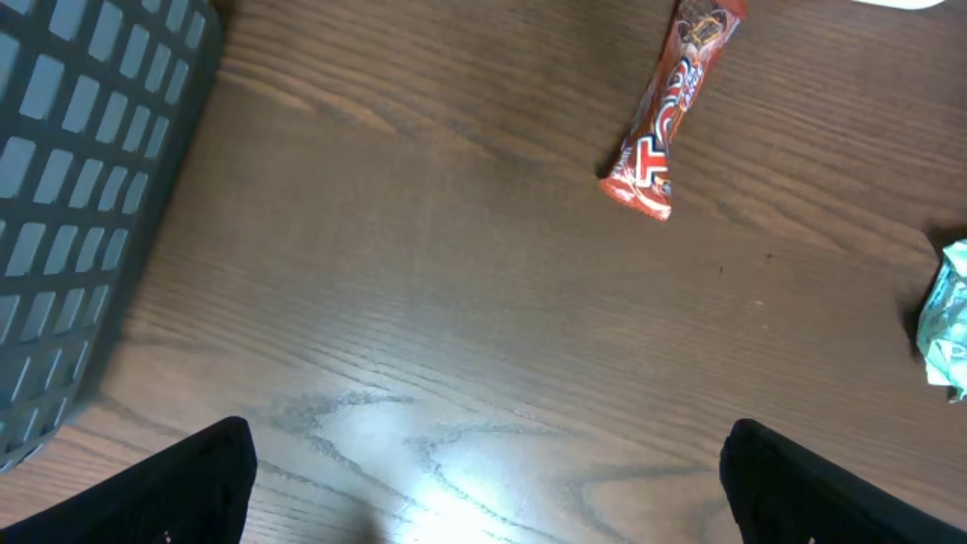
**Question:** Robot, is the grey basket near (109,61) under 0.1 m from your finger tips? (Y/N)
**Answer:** N

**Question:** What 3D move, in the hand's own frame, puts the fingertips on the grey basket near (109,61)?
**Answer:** left by 0.185 m / up by 0.061 m / forward by 0.187 m

